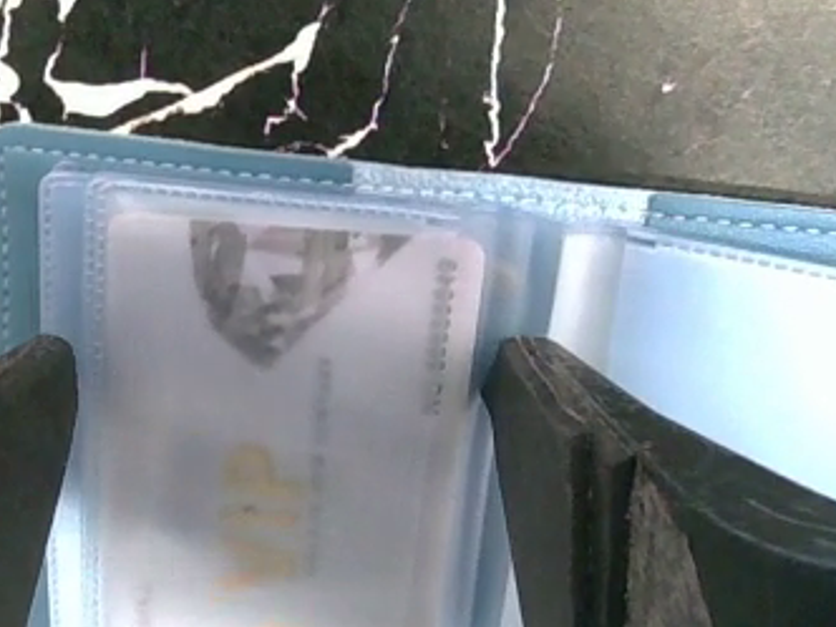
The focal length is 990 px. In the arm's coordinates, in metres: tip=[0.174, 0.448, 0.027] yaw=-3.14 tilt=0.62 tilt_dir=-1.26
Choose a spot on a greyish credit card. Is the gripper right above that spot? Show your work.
Greyish credit card: pixel (288, 462)
Spot straight below the gripper: (285, 351)
Offset right in the image ≈ 0.000 m
Offset up in the image ≈ -0.019 m
Image right, in the arm's axes = (cos(yaw), sin(yaw)) = (cos(-3.14), sin(-3.14)) = (-1.000, -0.002)
Image up, in the arm's axes = (-sin(yaw), cos(yaw)) = (0.002, -1.000)
Move = offset right × image right + offset up × image up = 0.000 × (-1.000, -0.002) + (-0.019) × (0.002, -1.000) = (0.000, 0.019) m
New position = tip + move = (0.174, 0.448) + (0.000, 0.019) = (0.174, 0.467) m
Distance to move = √(0.000² + 0.019²) = 0.019 m
Lined up (within 0.02 m)? 0.019 < 0.02, so yes
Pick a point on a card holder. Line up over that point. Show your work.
Card holder: pixel (789, 386)
Spot straight below the gripper: (285, 351)
Offset right in the image ≈ 0.074 m
Offset up in the image ≈ -0.002 m
Image right, in the arm's axes = (cos(yaw), sin(yaw)) = (cos(-3.14), sin(-3.14)) = (-1.000, -0.002)
Image up, in the arm's axes = (-sin(yaw), cos(yaw)) = (0.002, -1.000)
Move = offset right × image right + offset up × image up = 0.074 × (-1.000, -0.002) + (-0.002) × (0.002, -1.000) = (-0.074, 0.002) m
New position = tip + move = (0.174, 0.448) + (-0.074, 0.002) = (0.100, 0.450) m
Distance to move = √((-0.074)² + 0.002²) = 0.074 m
Already lined up (within 0.02 m)? 0.074 ≥ 0.02, so no
